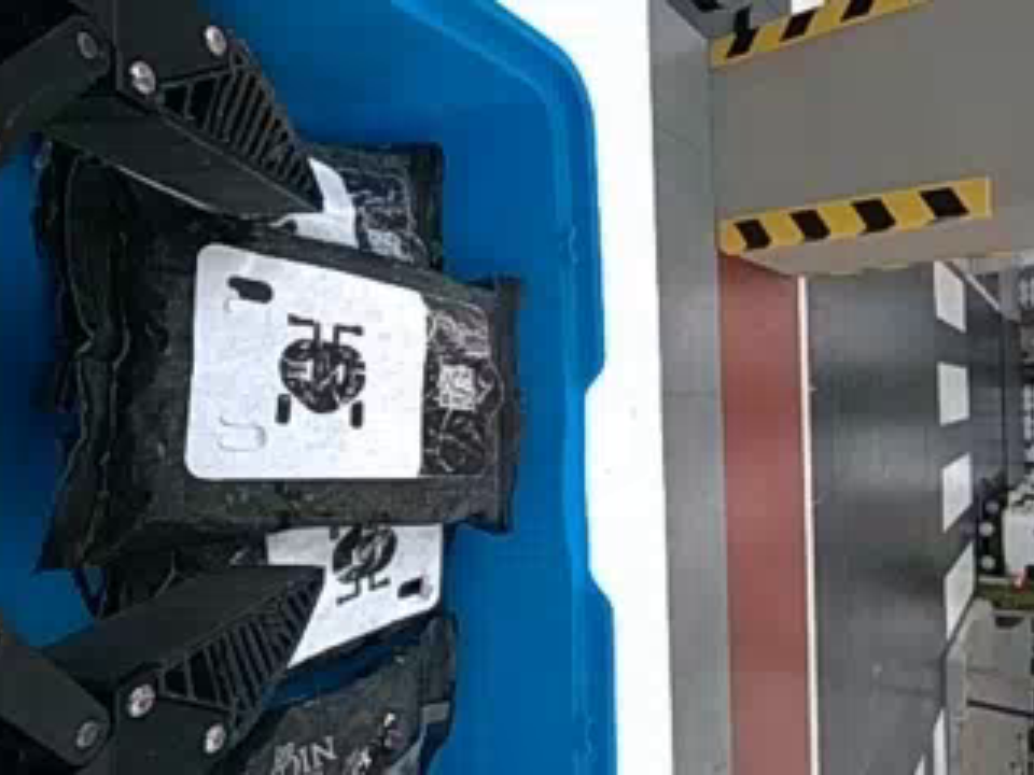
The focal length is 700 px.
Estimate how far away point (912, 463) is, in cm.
511.8
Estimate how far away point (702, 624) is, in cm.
219.6
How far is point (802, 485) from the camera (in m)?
3.163
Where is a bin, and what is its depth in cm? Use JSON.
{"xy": [395, 72], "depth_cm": 23.4}
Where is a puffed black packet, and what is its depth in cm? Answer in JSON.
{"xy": [289, 369], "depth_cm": 18.1}
